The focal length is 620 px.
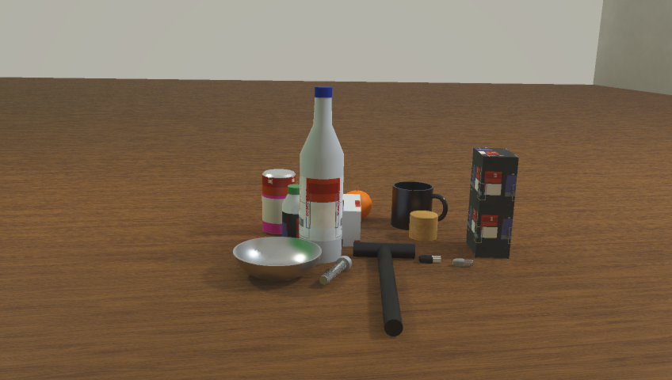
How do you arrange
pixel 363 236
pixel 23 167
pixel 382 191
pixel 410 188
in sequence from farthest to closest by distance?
1. pixel 23 167
2. pixel 382 191
3. pixel 410 188
4. pixel 363 236

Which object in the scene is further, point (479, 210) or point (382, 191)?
point (382, 191)

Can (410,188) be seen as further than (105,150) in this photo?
No

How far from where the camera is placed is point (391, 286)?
0.927 m

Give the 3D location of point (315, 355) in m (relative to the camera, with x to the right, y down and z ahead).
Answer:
(-0.026, 0.205, 0.770)

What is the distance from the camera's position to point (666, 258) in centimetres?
115.5

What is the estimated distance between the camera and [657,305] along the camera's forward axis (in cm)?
94.3

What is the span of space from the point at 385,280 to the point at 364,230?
330mm

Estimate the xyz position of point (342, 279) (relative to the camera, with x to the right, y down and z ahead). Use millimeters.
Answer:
(11, 146, 1014)

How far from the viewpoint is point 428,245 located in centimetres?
119.7

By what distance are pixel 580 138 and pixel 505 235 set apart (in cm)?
164.5

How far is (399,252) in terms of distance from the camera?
1.107 metres

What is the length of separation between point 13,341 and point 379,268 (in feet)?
1.750

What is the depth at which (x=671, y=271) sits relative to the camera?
1087mm

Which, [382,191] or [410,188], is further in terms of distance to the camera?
[382,191]

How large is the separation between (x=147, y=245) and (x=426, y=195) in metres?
0.554

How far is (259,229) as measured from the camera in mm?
1267

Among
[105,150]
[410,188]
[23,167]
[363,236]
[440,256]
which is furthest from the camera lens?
[105,150]

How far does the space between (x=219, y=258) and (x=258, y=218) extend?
10.16 inches

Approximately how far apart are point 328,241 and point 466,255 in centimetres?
26.2

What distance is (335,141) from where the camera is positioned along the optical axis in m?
1.058

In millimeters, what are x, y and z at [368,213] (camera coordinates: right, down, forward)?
(71, 50, 1344)

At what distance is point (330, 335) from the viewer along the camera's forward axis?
2.704 ft
